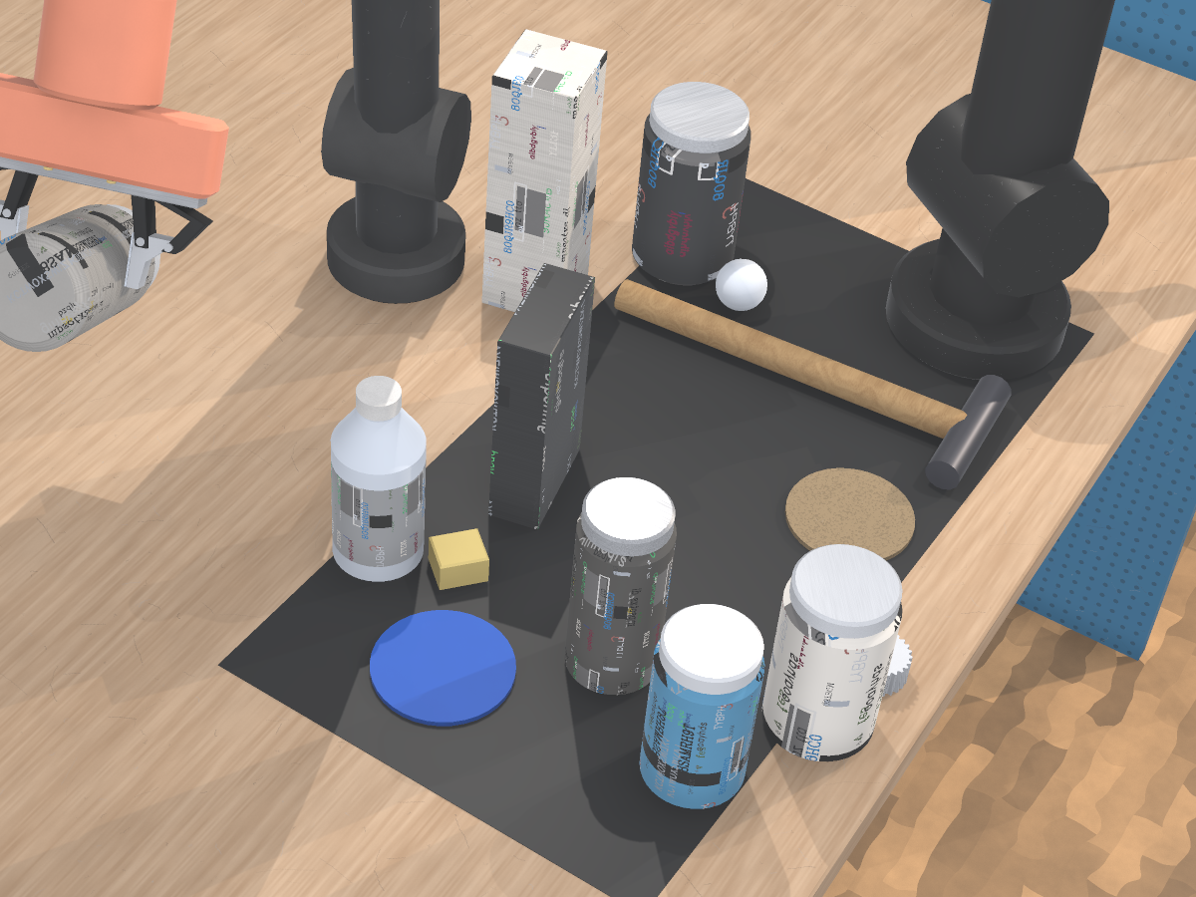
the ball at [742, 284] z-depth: 1.76 meters
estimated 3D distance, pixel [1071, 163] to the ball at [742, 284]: 0.27 meters
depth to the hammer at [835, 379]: 1.71 meters
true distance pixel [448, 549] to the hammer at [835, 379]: 0.35 meters
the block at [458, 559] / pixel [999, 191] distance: 0.48 meters
